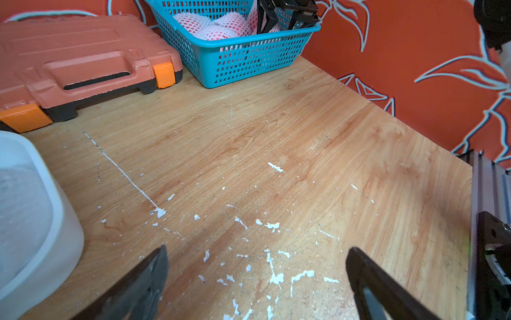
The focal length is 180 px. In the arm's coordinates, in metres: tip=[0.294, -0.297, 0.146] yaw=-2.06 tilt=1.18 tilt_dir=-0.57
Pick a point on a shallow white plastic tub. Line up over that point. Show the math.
Shallow white plastic tub: pixel (52, 250)
Spot straight below the gripper: (235, 287)
Offset right in the image ≈ -0.143 m
Offset up in the image ≈ 0.013 m
Image right, in the arm's axes = (cos(yaw), sin(yaw)) = (cos(-2.06), sin(-2.06)) = (-0.470, -0.883)
Image up, in the arm's axes = (-sin(yaw), cos(yaw)) = (0.883, -0.470)
Move = offset right × image right + offset up × image up = -0.143 × (-0.470, -0.883) + 0.013 × (0.883, -0.470) = (0.079, 0.120) m
Target = tip + move = (0.294, -0.297) + (0.079, 0.120) = (0.373, -0.177) m
Length of the move = √(0.079² + 0.120²) = 0.144 m
Lined up before moving (within 0.02 m)? 0.144 ≥ 0.02, so no
